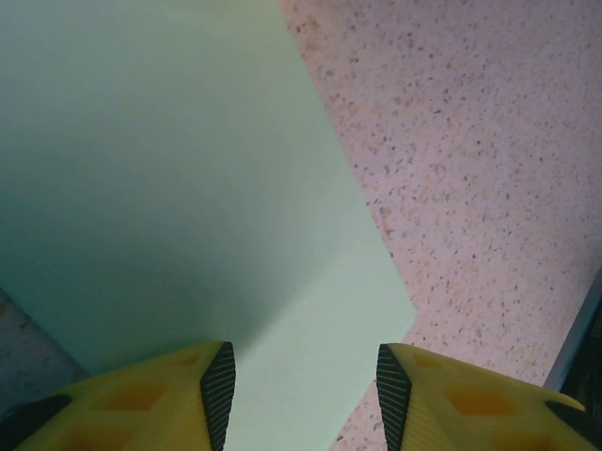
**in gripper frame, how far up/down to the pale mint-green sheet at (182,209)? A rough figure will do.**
Up 3 centimeters.

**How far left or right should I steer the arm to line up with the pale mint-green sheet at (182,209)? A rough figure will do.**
Left 3 centimeters.

